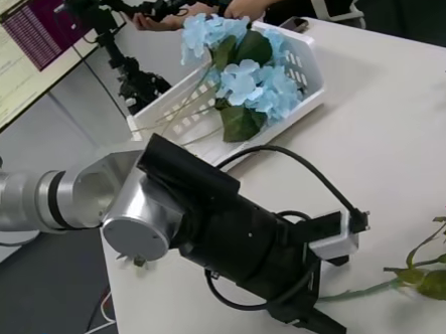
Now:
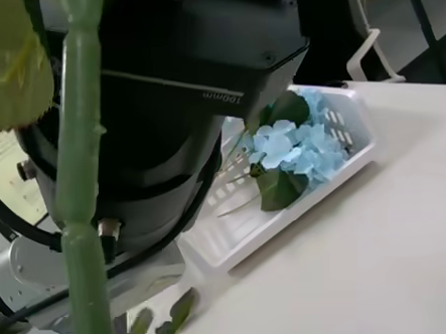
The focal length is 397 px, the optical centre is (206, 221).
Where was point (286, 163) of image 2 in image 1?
[249, 101]
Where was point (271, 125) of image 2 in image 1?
[237, 63]
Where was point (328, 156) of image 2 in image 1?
[285, 97]
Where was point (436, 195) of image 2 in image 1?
[369, 139]
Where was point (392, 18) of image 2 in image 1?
out of view
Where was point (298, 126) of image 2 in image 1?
[261, 66]
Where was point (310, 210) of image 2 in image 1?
[266, 144]
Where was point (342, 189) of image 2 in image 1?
[295, 127]
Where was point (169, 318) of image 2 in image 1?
hidden
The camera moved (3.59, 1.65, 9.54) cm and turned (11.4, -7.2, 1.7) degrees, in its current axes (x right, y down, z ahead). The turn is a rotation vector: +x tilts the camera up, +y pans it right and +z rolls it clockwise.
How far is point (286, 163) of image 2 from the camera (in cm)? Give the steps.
Same point in image 1: (249, 101)
Lens distortion: small
With the camera's turn undone = (249, 101) rotated by (-11.4, 7.2, -1.7) degrees = (295, 180)
Parallax in y = 180 - 163 = 17 px
Pixels from centre = 180 - 221 = -41 px
Depth = (focal length * move down - pixels from centre * move ahead) / parallax = (397 * 1.65 - (-41) * 9.54) / 17 = (655.05 - (-391.14)) / 17 = 1046.19 / 17 = 61.5 cm
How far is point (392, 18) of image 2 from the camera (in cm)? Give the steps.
Same point in image 1: out of view, so can't triangulate
Depth by eye ≈ 242.8 cm
